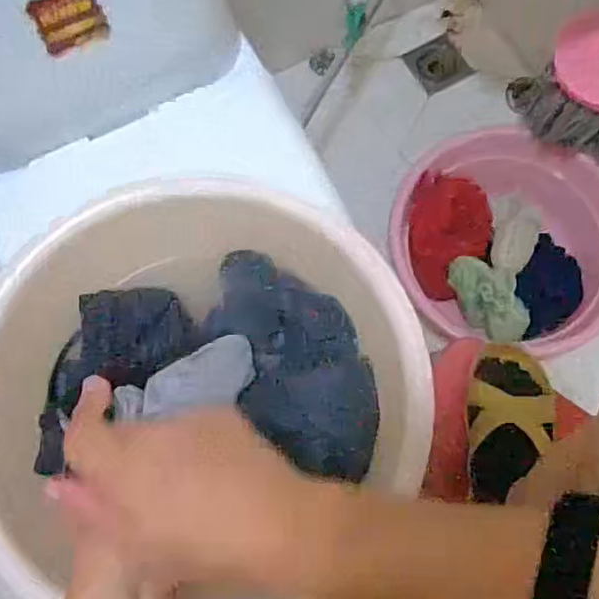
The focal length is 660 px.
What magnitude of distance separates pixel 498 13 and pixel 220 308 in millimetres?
928

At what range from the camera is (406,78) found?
4.072 ft

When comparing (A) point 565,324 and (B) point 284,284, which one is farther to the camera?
(A) point 565,324

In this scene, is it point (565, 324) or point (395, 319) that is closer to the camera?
point (395, 319)

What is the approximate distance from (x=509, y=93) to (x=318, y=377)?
89.9 cm

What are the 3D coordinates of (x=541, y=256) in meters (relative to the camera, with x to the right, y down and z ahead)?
(0.392, -0.070, 1.054)

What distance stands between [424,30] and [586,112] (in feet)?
1.51

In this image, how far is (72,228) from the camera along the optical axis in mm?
551

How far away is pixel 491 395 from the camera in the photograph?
82.6 cm

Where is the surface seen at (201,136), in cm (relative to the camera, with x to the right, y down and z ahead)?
(-11.6, -19.3, 78.7)

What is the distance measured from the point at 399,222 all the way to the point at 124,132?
0.45 m

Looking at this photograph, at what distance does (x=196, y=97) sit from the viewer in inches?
30.48

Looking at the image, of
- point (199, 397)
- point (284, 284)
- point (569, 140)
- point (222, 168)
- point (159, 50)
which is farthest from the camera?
point (569, 140)

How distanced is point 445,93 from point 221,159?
635mm

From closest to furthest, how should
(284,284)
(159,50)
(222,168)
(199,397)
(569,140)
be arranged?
(199,397), (284,284), (159,50), (222,168), (569,140)

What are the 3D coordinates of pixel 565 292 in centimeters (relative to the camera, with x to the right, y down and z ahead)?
(42.9, -1.1, 104.5)

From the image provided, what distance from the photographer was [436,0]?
1.26 metres

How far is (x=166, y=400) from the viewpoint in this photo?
0.47 m

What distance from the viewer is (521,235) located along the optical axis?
3.464 feet

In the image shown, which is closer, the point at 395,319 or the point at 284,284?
the point at 395,319

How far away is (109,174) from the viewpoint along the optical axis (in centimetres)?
76.6

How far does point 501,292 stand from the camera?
1006 millimetres
